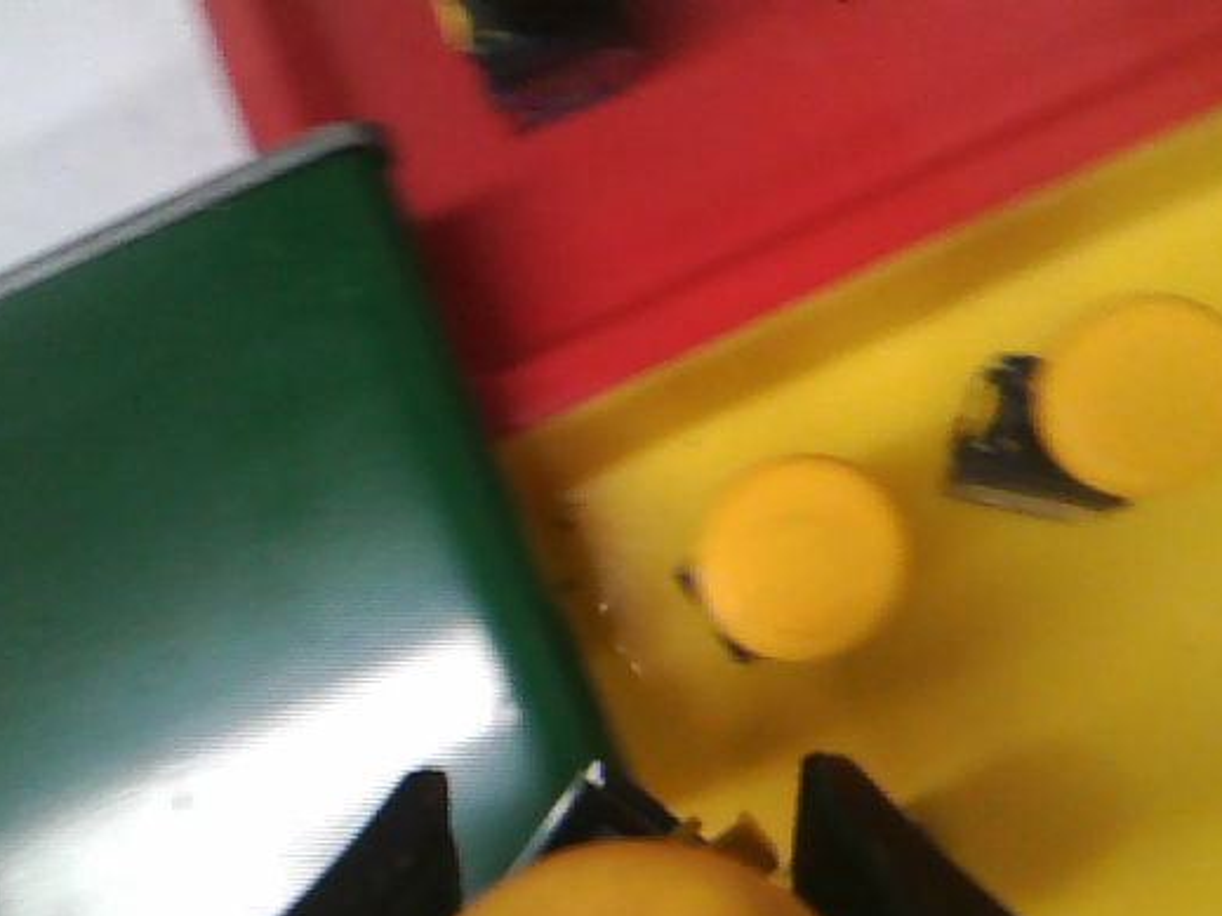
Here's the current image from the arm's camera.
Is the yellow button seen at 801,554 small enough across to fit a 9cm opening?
yes
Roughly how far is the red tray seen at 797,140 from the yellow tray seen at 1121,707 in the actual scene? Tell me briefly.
16.0cm
